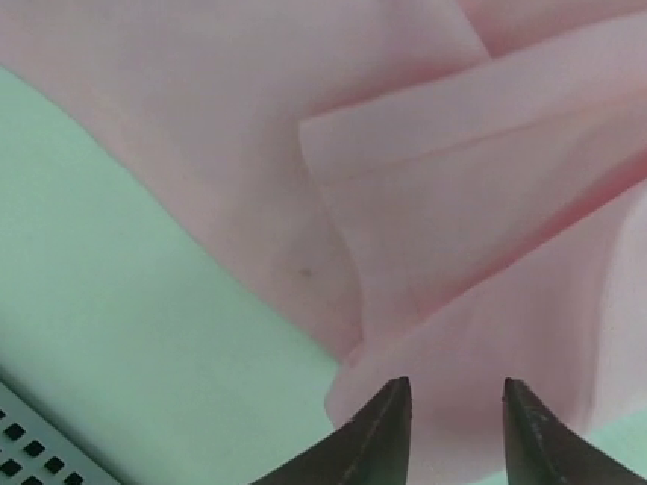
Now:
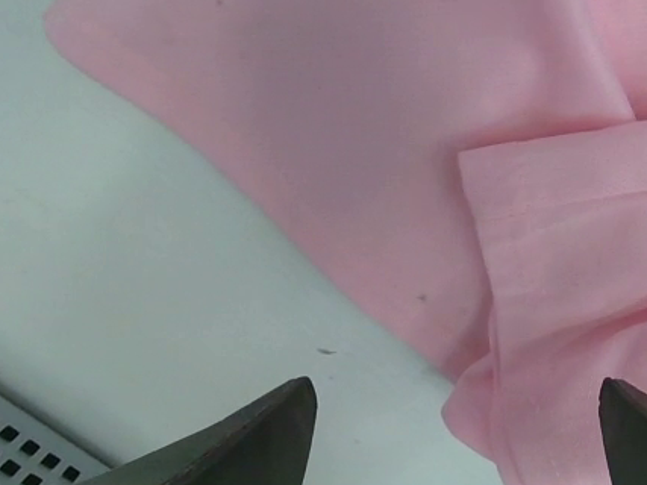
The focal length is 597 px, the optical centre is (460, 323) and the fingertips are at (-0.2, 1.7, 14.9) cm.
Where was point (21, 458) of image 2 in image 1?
[24, 458]
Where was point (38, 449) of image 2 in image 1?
[43, 451]
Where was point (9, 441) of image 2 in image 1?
[14, 440]
